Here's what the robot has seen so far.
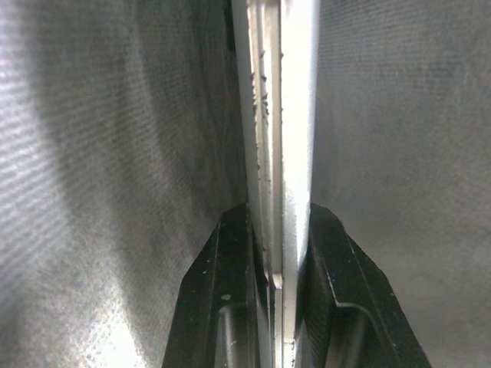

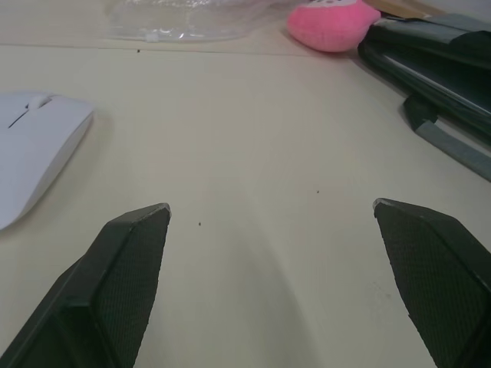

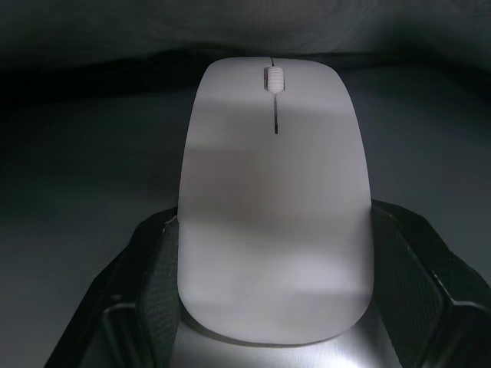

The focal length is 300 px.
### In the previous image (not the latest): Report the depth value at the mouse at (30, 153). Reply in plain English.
Close to 15.9 centimetres.

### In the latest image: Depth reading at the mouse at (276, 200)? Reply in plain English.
Close to 8.5 centimetres.

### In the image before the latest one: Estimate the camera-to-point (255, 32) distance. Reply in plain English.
I'd estimate 35.4 centimetres.

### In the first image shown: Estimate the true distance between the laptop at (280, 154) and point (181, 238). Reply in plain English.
Estimated: 5.6 centimetres.

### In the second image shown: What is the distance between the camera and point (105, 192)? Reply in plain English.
About 16.0 centimetres.

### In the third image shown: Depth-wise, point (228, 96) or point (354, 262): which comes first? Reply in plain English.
Point (354, 262) is closer to the camera.

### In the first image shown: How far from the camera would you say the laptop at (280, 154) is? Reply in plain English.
Roughly 5.8 centimetres.

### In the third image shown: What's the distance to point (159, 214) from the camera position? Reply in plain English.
8.4 centimetres, roughly.

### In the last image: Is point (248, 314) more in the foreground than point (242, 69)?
yes

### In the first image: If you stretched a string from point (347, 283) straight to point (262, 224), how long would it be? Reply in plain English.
Around 2.1 centimetres.

